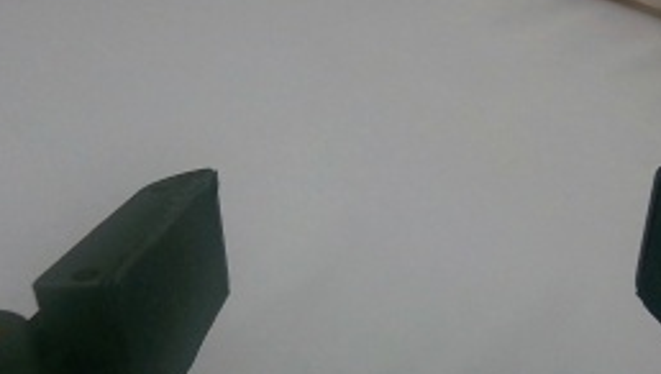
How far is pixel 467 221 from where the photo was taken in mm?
205

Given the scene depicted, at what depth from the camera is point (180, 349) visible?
3.39 inches

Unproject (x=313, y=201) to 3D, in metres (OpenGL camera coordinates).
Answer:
(-0.006, -0.006, -0.214)

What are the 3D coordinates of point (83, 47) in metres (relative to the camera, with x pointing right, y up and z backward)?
(-0.129, 0.073, -0.317)

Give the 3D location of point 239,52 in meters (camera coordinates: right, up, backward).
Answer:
(-0.048, 0.072, -0.316)

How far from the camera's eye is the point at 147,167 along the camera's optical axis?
0.232 m

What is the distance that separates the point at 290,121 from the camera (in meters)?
0.260

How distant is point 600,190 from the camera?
0.220 meters

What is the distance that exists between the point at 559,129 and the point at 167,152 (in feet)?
0.580

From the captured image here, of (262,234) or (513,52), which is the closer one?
(262,234)

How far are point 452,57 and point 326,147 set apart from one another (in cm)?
11.6

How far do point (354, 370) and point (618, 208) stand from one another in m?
0.130

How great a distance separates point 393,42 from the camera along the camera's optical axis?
33.1cm

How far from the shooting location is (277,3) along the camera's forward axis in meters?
0.374

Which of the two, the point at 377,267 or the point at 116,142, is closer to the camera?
the point at 377,267

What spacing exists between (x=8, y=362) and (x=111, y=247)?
19mm

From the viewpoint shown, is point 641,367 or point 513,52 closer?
point 641,367

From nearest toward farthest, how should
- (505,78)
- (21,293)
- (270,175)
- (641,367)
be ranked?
(641,367) < (21,293) < (270,175) < (505,78)

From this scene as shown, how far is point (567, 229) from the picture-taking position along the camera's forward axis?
20.2 cm

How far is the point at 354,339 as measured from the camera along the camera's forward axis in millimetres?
164

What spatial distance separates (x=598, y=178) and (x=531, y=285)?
76 millimetres

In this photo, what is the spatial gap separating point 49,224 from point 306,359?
0.352ft

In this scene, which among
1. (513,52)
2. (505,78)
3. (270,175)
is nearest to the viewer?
(270,175)
